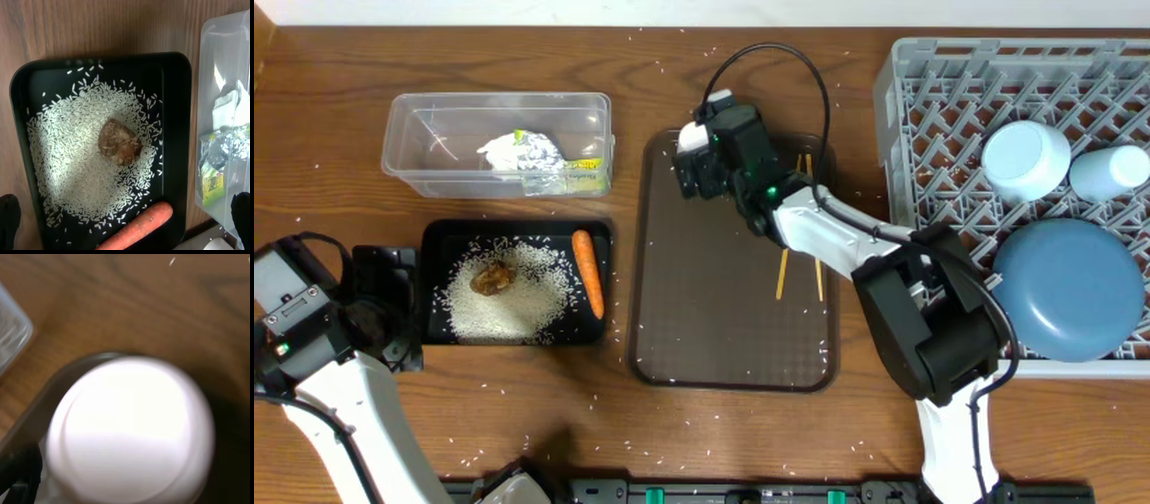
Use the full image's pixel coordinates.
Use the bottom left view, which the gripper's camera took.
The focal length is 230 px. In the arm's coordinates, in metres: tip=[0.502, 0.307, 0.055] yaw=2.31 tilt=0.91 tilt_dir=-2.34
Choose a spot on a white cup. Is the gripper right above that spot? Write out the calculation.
White cup: pixel (126, 427)
Where the gripper would land: (158, 460)
Error right in the image ≈ -0.009 m
Error up in the image ≈ 0.008 m
Image right, in the arm's axes = (cos(yaw), sin(yaw)) = (cos(2.31), sin(2.31)) = (-0.674, 0.739)
Image up, in the arm's axes = (-sin(yaw), cos(yaw)) = (-0.739, -0.674)
Move = error right × image right + error up × image up = -0.009 × (-0.674, 0.739) + 0.008 × (-0.739, -0.674) = (0.000, -0.012) m
New position = tip + move = (0.502, 0.307) + (0.000, -0.012) = (0.502, 0.295) m
Distance to move = √(0.000² + (-0.012)²) = 0.012 m
Lined up (within 0.02 m)? 0.012 < 0.02, so yes
